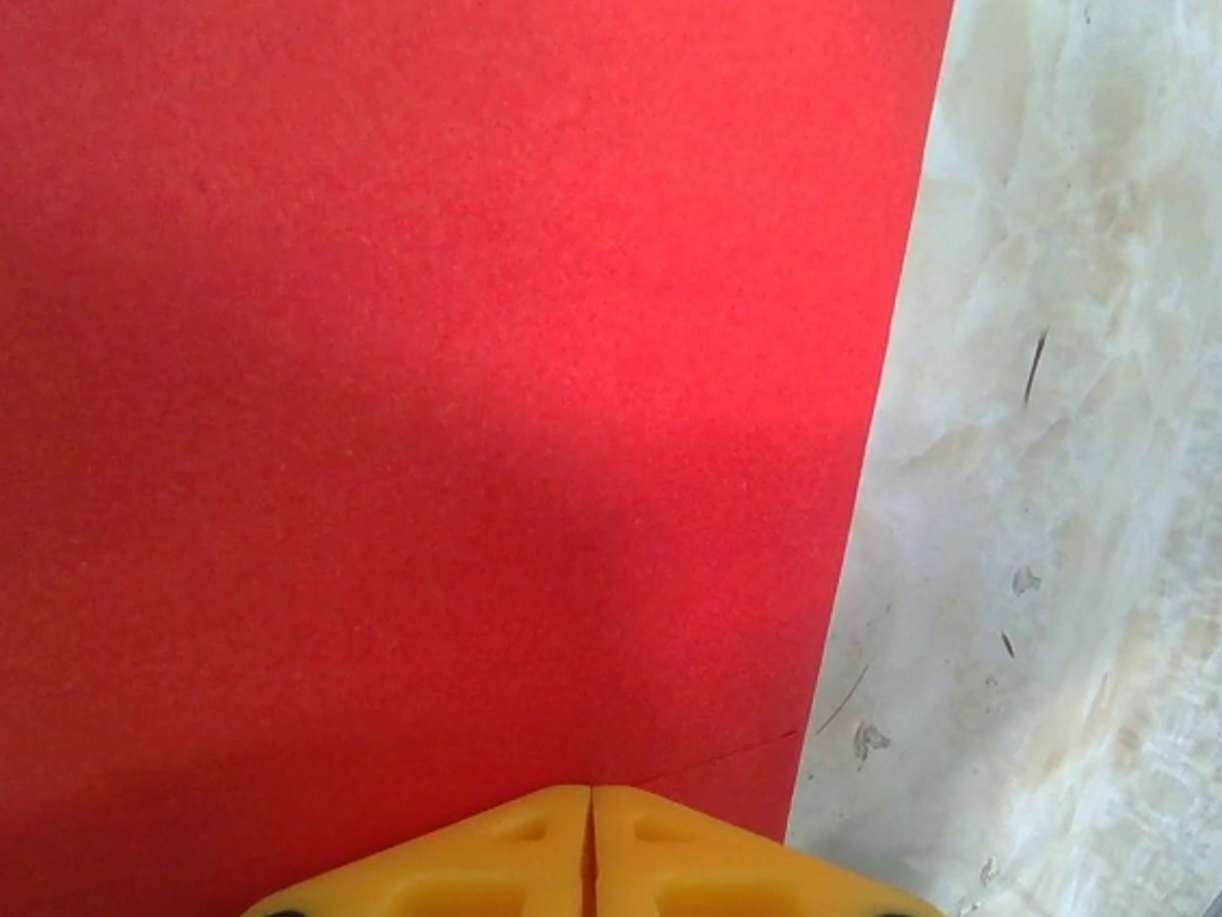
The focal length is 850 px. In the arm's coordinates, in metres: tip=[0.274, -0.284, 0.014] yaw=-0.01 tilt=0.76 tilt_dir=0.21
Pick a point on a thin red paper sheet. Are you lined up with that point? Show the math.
Thin red paper sheet: at (392, 357)
Spot straight below the gripper: (582, 820)
Gap right in the image ≈ -0.020 m
Gap up in the image ≈ 0.053 m
Image right, in the arm's axes = (cos(yaw), sin(yaw)) = (cos(-0.01), sin(-0.01)) = (1.000, -0.010)
Image up, in the arm's axes = (-sin(yaw), cos(yaw)) = (0.010, 1.000)
Move = gap right × image right + gap up × image up = -0.020 × (1.000, -0.010) + 0.053 × (0.010, 1.000) = (-0.019, 0.053) m
Target = tip + move = (0.274, -0.284) + (-0.019, 0.053) = (0.255, -0.231) m
Distance to move = √((-0.019)² + 0.053²) = 0.056 m
Lined up (within 0.02 m)? 0.056 ≥ 0.02, so no
